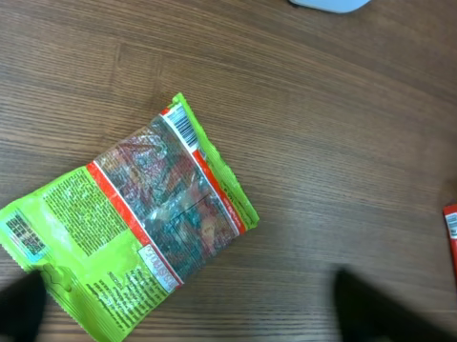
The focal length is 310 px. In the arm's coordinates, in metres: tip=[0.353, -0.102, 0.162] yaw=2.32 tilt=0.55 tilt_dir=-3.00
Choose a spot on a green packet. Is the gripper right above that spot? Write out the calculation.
Green packet: at (121, 228)
Where the gripper would land: (124, 211)
Gap right in the image ≈ -0.002 m
Gap up in the image ≈ -0.014 m
Image right, in the arm's axes = (cos(yaw), sin(yaw)) = (cos(2.32), sin(2.32)) = (-0.681, 0.732)
Image up, in the arm's axes = (-sin(yaw), cos(yaw)) = (-0.732, -0.681)
Move = gap right × image right + gap up × image up = -0.002 × (-0.681, 0.732) + (-0.014) × (-0.732, -0.681) = (0.012, 0.008) m
New position = tip + move = (0.353, -0.102) + (0.012, 0.008) = (0.365, -0.094) m
Length of the move = √(0.012² + 0.008²) = 0.014 m
Lined up (within 0.02 m)? 0.014 < 0.02, so yes
